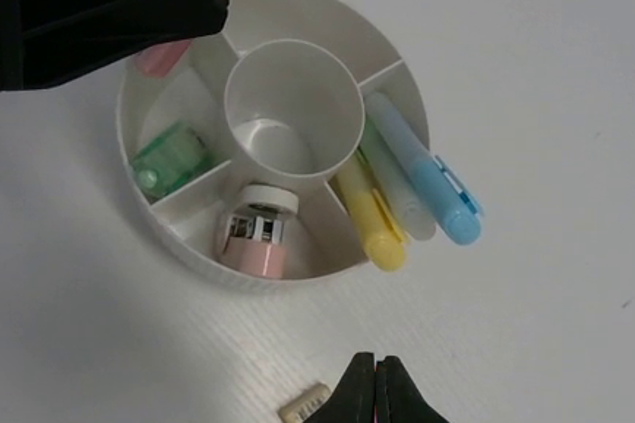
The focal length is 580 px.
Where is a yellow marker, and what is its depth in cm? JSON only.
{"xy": [382, 237], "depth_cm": 25.2}
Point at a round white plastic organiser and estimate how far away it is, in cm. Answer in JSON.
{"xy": [275, 15], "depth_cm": 29.3}
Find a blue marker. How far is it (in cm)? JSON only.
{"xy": [457, 211], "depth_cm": 23.9}
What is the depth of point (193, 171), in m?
0.280
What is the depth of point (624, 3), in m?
0.473
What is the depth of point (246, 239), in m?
0.259
